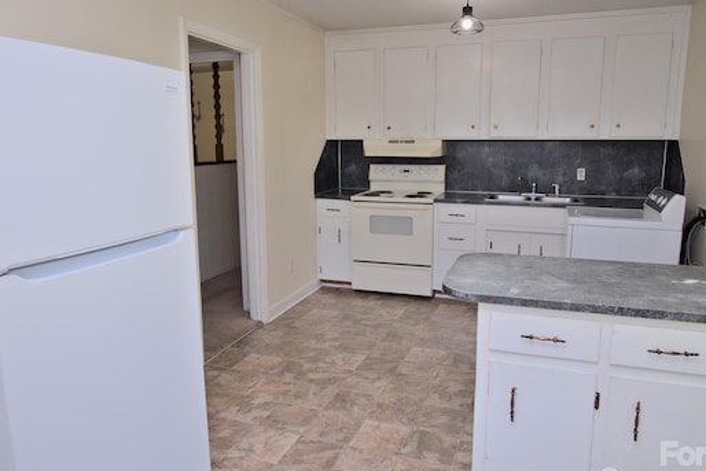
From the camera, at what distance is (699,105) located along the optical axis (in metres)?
3.49

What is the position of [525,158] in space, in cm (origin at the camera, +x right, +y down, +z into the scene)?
(158, -71, 467)

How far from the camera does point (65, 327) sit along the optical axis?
140 cm

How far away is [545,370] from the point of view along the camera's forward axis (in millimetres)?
1763

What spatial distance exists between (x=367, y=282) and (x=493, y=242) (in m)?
1.19

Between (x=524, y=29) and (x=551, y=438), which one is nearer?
(x=551, y=438)

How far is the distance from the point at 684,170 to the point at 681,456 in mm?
2853

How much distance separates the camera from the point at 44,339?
1.35 m

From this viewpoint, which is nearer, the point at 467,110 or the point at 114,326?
the point at 114,326

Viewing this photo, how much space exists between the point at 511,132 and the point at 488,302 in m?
3.05

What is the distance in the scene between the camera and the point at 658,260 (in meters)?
3.49

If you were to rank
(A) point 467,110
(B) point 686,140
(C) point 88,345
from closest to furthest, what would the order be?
(C) point 88,345 < (B) point 686,140 < (A) point 467,110

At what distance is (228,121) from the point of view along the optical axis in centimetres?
589

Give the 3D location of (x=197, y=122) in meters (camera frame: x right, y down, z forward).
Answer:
(-1.82, -1.32, 6.01)

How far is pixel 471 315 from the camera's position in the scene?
4.16m

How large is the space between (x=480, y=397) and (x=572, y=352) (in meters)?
0.36

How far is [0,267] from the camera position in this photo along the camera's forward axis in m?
1.25

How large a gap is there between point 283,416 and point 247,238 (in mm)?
1592

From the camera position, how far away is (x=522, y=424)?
1811mm

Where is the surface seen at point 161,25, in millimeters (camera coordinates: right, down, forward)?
(-1006, -1106, 2702)

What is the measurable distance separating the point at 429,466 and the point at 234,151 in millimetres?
4406

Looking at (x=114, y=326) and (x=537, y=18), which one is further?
(x=537, y=18)

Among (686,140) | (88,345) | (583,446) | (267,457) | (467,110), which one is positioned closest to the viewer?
(88,345)
